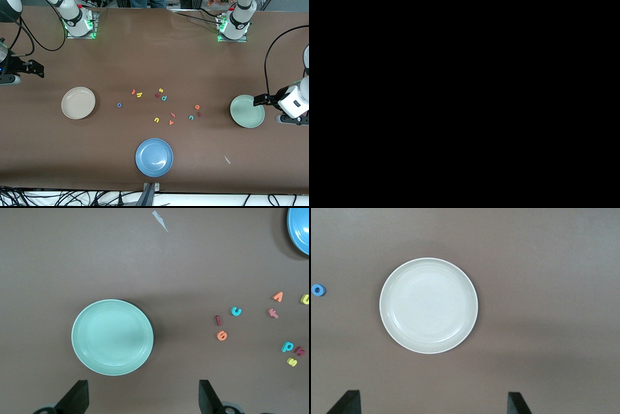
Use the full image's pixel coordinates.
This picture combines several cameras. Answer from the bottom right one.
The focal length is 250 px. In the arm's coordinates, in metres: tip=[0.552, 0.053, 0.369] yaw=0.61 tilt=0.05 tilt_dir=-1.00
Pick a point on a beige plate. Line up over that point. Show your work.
Beige plate: at (428, 306)
Where the gripper would land: (446, 306)
Gap right in the image ≈ -0.037 m
Gap up in the image ≈ 0.001 m
Image right, in the arm's axes = (cos(yaw), sin(yaw)) = (cos(0.61), sin(0.61)) = (0.820, 0.573)
Image up, in the arm's axes = (-sin(yaw), cos(yaw)) = (-0.573, 0.820)
Move = gap right * image right + gap up * image up = -0.037 * (0.820, 0.573) + 0.001 * (-0.573, 0.820) = (-0.031, -0.020) m
Target = tip + move = (0.552, 0.053) + (-0.031, -0.020) = (0.521, 0.033) m
Length of the move = sqrt((-0.031)^2 + (-0.020)^2) = 0.037 m
Already lined up (within 0.02 m)? 0.037 >= 0.02, so no
